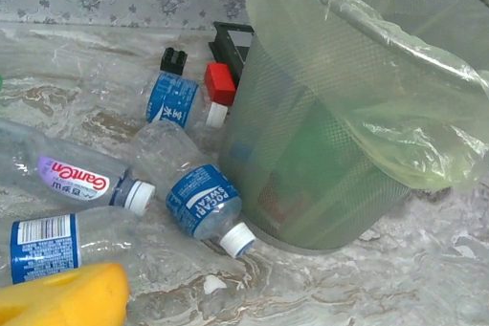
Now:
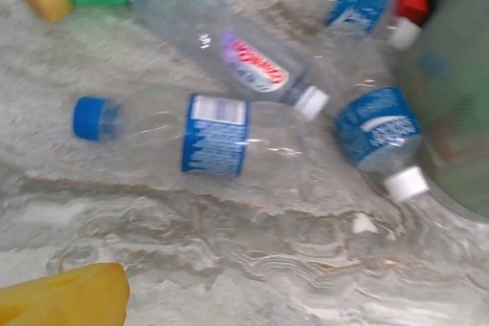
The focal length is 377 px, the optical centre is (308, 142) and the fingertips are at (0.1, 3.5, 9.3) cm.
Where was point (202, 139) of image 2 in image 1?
[32, 259]
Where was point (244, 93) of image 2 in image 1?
[75, 204]
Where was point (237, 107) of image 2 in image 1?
[63, 221]
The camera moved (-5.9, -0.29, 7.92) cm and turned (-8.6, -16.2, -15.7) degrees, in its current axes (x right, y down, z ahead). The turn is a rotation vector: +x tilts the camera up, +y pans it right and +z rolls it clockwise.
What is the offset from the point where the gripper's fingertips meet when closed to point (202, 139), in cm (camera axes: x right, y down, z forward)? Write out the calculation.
Match in image 1: (32, 259)
Lens distortion: too large to triangulate
Depth ≈ 24.6 cm
Right of the camera = (x − centre x) × depth / focal length = (202 − 308) × 24.6 / 377 = -6.9 cm
Down from the camera = (y − centre y) × depth / focal length = (139 − 142) × 24.6 / 377 = -0.2 cm
Offset = (right, down, depth) − fingertips = (-6.9, -0.2, 24.6) − (0.1, 3.5, 9.3) = (-7.0, -3.7, 15.3) cm
Would the fingertips close on that exact spot? no
